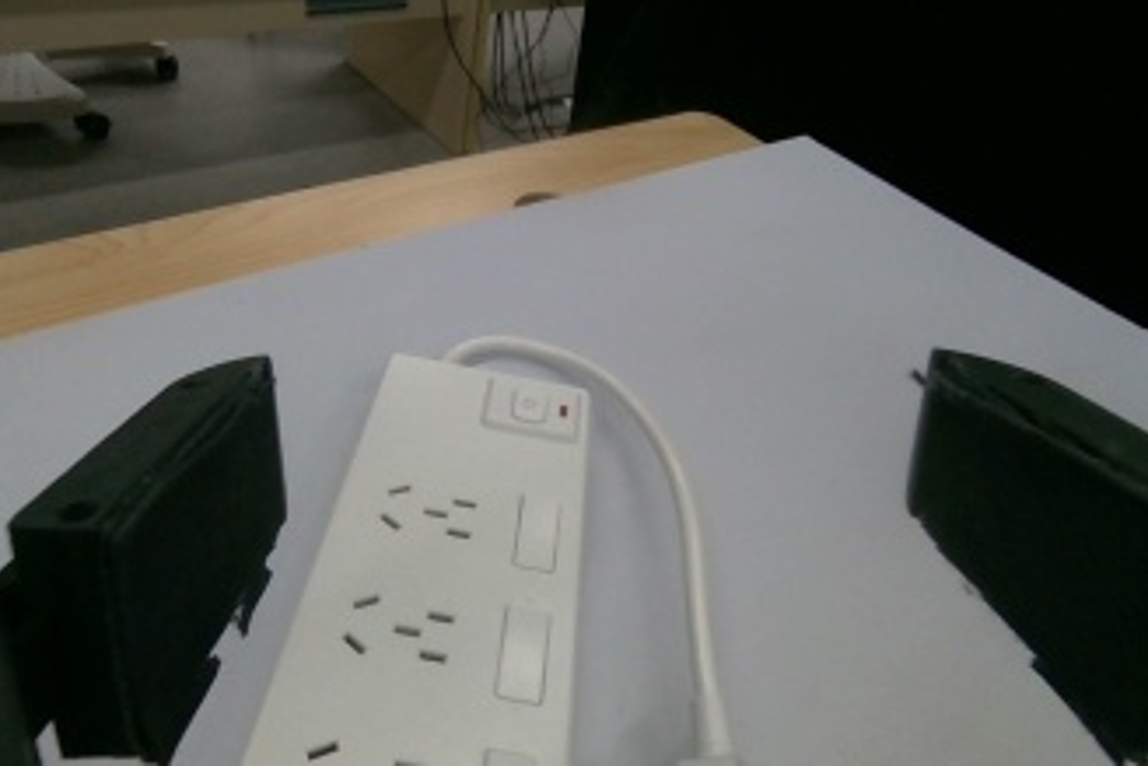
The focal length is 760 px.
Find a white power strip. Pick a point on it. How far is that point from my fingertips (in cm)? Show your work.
Where the fingertips would meet: pixel (579, 396), depth ≈ 11.4 cm
White power strip: pixel (425, 680), depth ≈ 21.7 cm
Ahead = object depth − fingertip depth = 21.7 − 11.4 = 10.3 cm
Right of the fingertips ≈ -3.5 cm
Down from the fingertips ≈ 8.8 cm
Distance = √(ahead² + right² + down²) = √(10.3² + (-3.5)² + 8.8²) = 14.0 cm
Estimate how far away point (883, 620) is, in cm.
28.4
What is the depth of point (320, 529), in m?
0.277
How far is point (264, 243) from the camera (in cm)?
43.5
